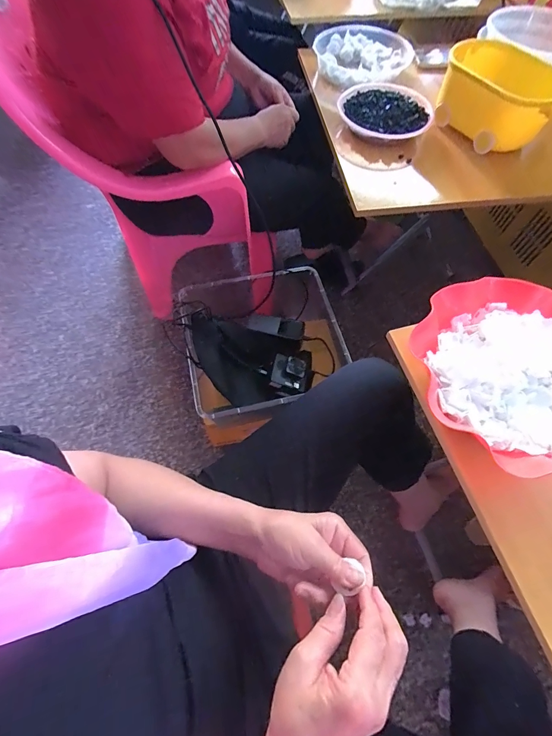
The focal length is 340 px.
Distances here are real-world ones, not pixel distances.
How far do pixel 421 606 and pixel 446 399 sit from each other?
0.663 meters

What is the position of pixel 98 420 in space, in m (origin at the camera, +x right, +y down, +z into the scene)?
(-0.488, 0.144, 0.941)

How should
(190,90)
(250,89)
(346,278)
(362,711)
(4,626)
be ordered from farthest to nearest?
(346,278), (250,89), (190,90), (362,711), (4,626)

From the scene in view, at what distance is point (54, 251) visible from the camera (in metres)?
1.208

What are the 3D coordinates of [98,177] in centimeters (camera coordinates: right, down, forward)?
(-32.0, -34.4, 61.9)

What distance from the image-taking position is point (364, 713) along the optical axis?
238 mm

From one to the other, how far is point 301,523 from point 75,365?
0.920m

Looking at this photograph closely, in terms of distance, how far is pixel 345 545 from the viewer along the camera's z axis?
13.53 inches

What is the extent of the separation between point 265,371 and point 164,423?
1.271 ft

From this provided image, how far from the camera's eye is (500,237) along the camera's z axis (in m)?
1.044

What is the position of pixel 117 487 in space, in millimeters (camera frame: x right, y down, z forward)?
(-175, 131, 377)

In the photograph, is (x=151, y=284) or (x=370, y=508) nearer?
(x=370, y=508)

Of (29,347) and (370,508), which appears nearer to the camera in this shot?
(370,508)

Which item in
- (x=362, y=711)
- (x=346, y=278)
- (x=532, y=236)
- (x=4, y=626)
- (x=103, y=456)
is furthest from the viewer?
(x=346, y=278)

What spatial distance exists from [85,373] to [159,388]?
22.3 cm

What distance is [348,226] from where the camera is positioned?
107.5 cm

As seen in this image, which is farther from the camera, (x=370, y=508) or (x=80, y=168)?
(x=370, y=508)

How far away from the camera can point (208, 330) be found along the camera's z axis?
71.0 cm

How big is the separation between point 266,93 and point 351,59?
0.248 meters

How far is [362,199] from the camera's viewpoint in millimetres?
780

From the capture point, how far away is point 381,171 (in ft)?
2.402

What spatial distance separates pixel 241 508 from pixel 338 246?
996 millimetres

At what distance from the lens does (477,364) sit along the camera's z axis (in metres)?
0.377
